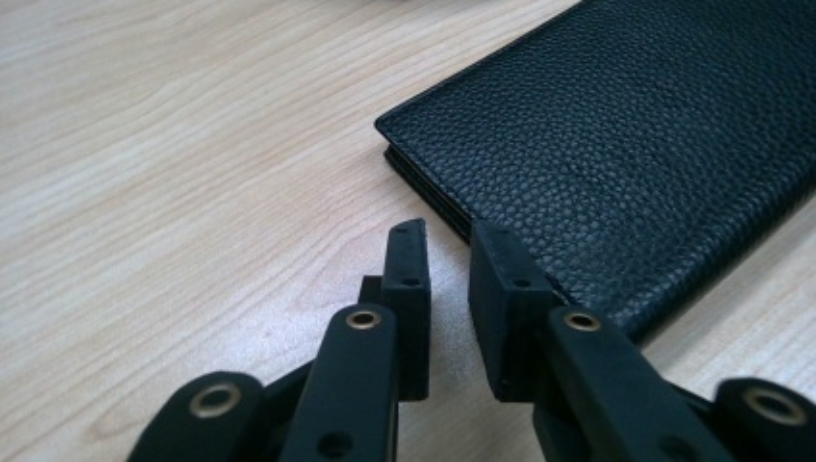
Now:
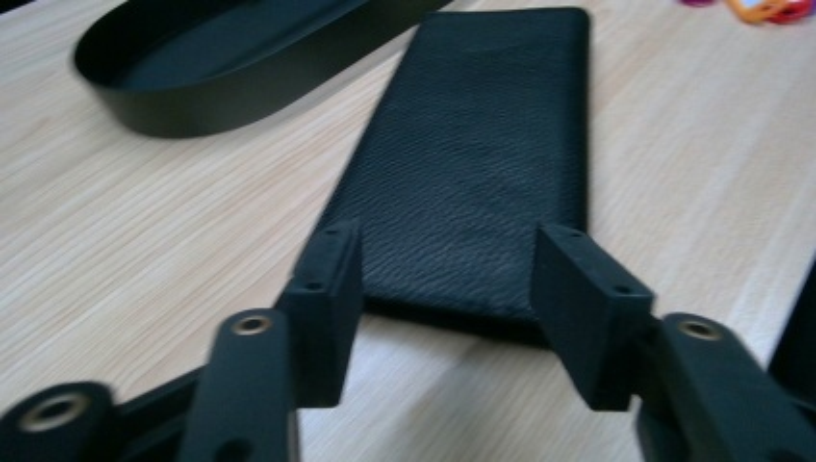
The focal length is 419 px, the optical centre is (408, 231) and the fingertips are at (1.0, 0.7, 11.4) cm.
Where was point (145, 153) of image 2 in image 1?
[339, 7]
